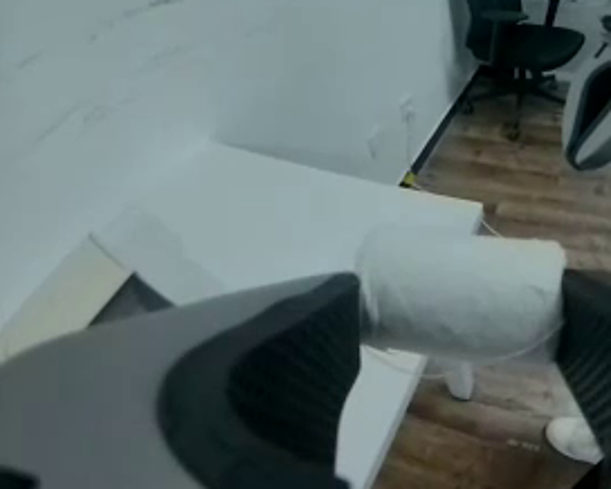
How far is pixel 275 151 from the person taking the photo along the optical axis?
87.5 centimetres

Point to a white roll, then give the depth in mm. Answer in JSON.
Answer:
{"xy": [459, 292], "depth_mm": 86}

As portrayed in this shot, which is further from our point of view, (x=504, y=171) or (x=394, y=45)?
(x=504, y=171)

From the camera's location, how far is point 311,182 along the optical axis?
545 mm

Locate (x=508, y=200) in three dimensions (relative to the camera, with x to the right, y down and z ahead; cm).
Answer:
(77.9, -13.1, 118.2)

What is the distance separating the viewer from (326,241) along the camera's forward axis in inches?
17.89

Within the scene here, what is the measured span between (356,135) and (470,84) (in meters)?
1.168

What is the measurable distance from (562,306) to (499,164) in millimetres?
1496

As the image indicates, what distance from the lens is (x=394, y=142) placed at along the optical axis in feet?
4.207

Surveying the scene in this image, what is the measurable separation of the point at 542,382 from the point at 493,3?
5.495 feet

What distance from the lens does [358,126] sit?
1.088 metres

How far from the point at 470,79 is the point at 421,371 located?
198.0cm

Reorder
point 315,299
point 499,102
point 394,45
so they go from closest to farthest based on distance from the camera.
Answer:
point 315,299
point 394,45
point 499,102

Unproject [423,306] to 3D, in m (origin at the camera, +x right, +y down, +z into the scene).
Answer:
(0.030, 0.018, 0.091)

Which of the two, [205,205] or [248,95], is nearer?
[205,205]

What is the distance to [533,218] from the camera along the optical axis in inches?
42.96

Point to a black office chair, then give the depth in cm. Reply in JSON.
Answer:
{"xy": [499, 14], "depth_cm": 99.9}

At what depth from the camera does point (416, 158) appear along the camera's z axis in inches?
57.51

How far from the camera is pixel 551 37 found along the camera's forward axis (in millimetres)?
1121
